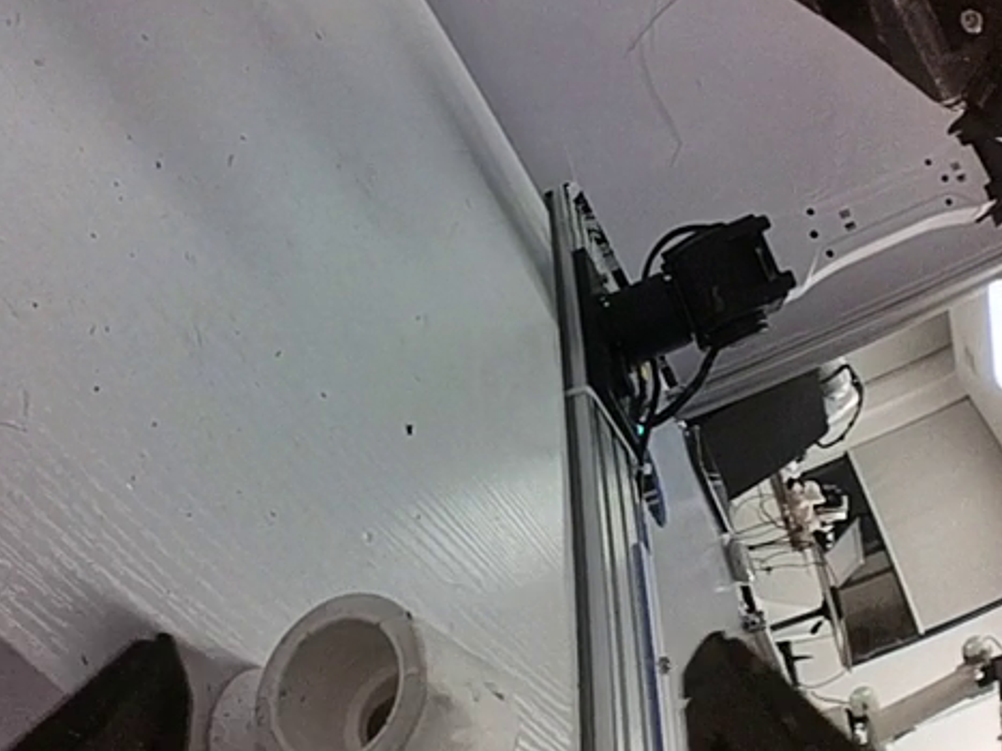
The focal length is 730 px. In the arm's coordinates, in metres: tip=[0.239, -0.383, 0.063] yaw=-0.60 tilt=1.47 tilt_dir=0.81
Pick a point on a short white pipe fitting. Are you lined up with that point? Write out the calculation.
Short white pipe fitting: at (355, 717)
Going straight down, the gripper lands at: (409, 687)
Gap right in the image ≈ 0.014 m (as if seen from straight overhead; perspective puts the point's pixel left of the landing spot)
Gap up in the image ≈ 0.003 m
Image right, in the arm's axes = (cos(yaw), sin(yaw)) = (cos(-0.60), sin(-0.60)) = (0.825, -0.565)
Image up, in the arm's axes = (-sin(yaw), cos(yaw)) = (0.565, 0.825)
Move = gap right · image right + gap up · image up = 0.014 · (0.825, -0.565) + 0.003 · (0.565, 0.825) = (0.013, -0.005) m
Target = tip + move = (0.239, -0.383) + (0.013, -0.005) = (0.252, -0.388) m
Length of the move = √(0.013² + (-0.005)²) = 0.014 m
Lined up (within 0.02 m)? 0.014 < 0.02, so yes
